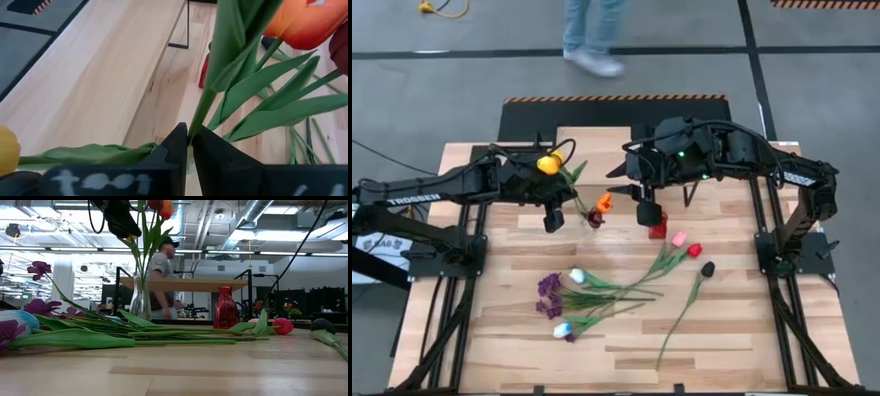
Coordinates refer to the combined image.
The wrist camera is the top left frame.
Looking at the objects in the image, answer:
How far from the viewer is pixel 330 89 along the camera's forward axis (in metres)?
0.390

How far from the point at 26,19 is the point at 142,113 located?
7.823ft

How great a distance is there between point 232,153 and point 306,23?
0.075 m

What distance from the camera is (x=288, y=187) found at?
0.117 feet

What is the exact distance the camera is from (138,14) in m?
0.328

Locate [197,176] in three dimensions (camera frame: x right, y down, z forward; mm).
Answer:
(41, 139, 317)

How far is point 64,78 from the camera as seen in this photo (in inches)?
10.22

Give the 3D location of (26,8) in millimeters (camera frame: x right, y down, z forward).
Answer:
(-1724, -1054, 2029)

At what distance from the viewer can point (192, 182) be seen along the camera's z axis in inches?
12.30

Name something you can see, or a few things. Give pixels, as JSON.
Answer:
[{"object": "green tulip stem", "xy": [194, 122]}]

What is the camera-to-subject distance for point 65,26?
6.074 ft

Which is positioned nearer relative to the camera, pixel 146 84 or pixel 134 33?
pixel 146 84

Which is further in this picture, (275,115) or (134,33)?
(134,33)

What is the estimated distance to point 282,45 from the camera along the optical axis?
46.5 cm

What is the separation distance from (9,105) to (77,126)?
0.364 feet

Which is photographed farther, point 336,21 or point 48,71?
point 48,71

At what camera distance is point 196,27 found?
51.9 centimetres

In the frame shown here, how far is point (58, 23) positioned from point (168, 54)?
6.575ft
